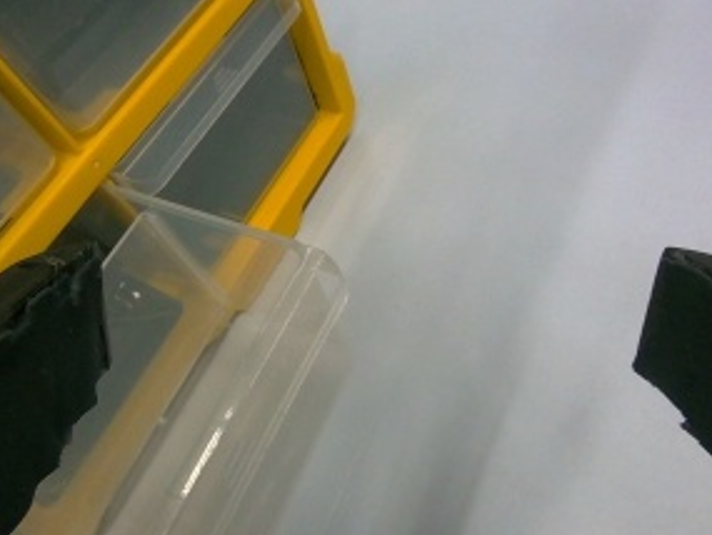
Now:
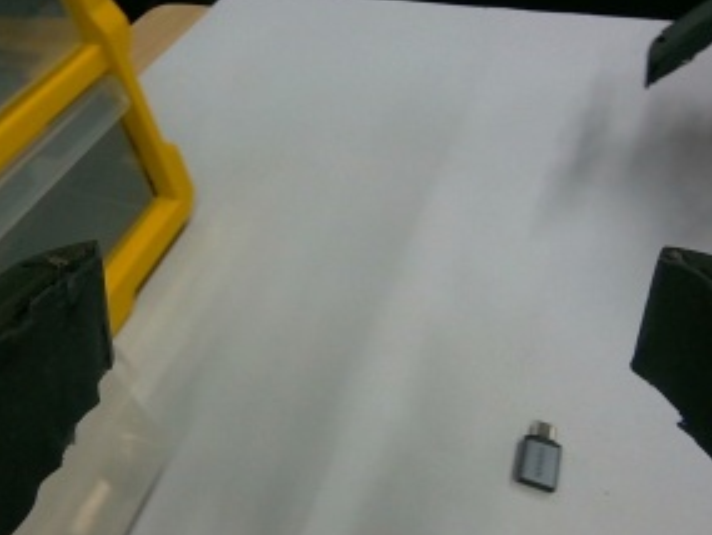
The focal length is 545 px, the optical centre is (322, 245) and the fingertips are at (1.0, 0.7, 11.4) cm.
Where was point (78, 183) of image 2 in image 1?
[254, 96]
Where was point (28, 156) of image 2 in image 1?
[211, 68]
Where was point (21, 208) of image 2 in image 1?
[208, 122]
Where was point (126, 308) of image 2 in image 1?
[295, 222]
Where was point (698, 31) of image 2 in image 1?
out of view
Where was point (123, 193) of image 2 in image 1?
[291, 107]
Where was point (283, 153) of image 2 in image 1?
[446, 60]
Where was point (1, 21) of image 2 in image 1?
out of view
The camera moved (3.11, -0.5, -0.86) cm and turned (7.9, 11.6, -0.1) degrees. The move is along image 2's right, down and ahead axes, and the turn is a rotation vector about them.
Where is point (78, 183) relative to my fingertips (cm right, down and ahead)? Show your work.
Match in image 1: (254, 96)
Lens distortion: small
With the camera's turn undone = (254, 96) rotated by (-7.9, -11.6, 0.1) degrees = (141, 169)
Disparity in x = 141 - 78 = 63 px
Pixels from centre = 141 - 322 = -181 px
Depth = (focal length · move right - pixels from centre · move ahead) / disparity = (545 · 3.11 - (-181) · (-0.86)) / 63 = (1694.95 - 155.66) / 63 = 1539.29 / 63 = 24.4 cm
Right of the camera = (x - centre x) · depth / focal length = (78 - 322) · 24.4 / 545 = -10.9 cm
Down from the camera = (y - centre y) · depth / focal length = (183 - 245) · 24.4 / 545 = -2.8 cm
From the fingertips = (right, down, depth) - fingertips = (-10.9, -2.8, 24.4) - (1.0, 0.7, 11.4) = (-11.9, -3.5, 13.0) cm
Between the fingers? no
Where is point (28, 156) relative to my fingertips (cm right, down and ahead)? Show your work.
Match in image 1: (211, 68)
Lens distortion: small
With the camera's turn undone = (211, 68) rotated by (-7.9, -11.6, 0.1) degrees = (96, 139)
Disparity in x = 96 - 28 = 68 px
Pixels from centre = 96 - 322 = -226 px
Depth = (focal length · move right - pixels from centre · move ahead) / disparity = (545 · 3.11 - (-226) · (-0.86)) / 68 = (1694.95 - 194.36) / 68 = 1500.59 / 68 = 22.1 cm
Right of the camera = (x - centre x) · depth / focal length = (28 - 322) · 22.1 / 545 = -11.9 cm
Down from the camera = (y - centre y) · depth / focal length = (156 - 245) · 22.1 / 545 = -3.6 cm
From the fingertips = (right, down, depth) - fingertips = (-11.9, -3.6, 22.1) - (1.0, 0.7, 11.4) = (-12.9, -4.3, 10.7) cm
Between the fingers? no
